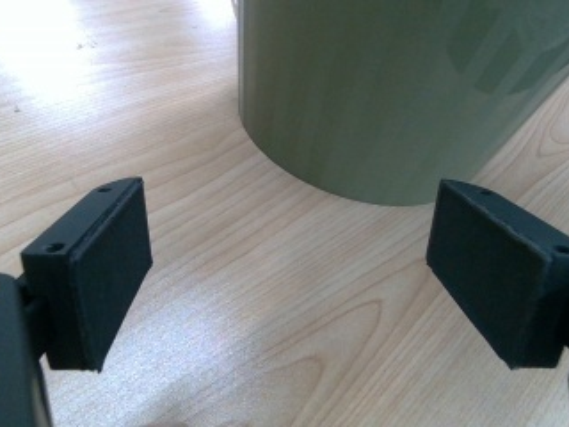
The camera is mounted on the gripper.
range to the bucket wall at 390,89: 0.158 m
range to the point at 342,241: 0.192 m
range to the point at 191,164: 0.208 m
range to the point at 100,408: 0.128 m
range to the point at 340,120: 0.176 m
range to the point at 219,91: 0.256 m
